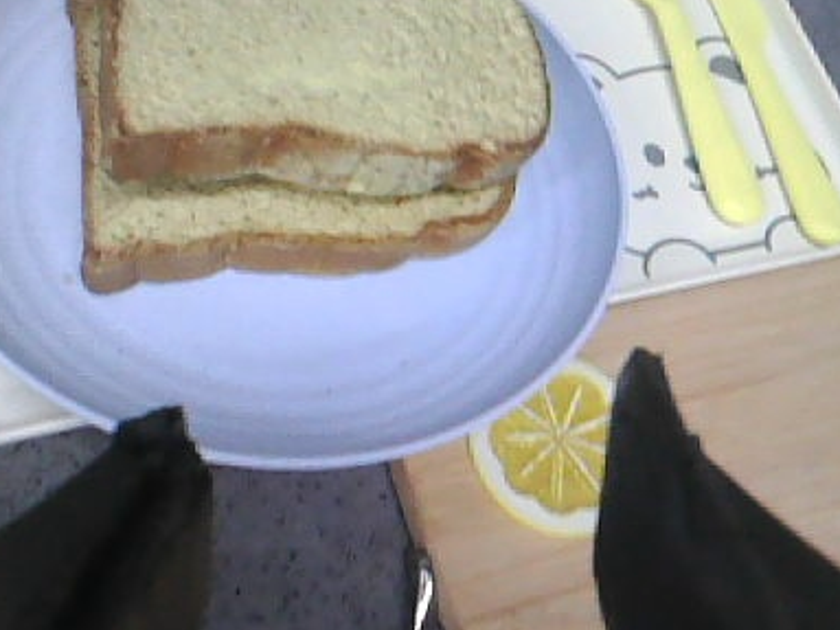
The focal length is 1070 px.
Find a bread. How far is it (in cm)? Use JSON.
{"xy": [299, 45], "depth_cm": 31.1}
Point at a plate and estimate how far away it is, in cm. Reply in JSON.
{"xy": [292, 372], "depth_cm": 32.2}
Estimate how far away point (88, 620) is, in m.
0.084
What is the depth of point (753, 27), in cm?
46.2
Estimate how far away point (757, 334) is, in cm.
37.7
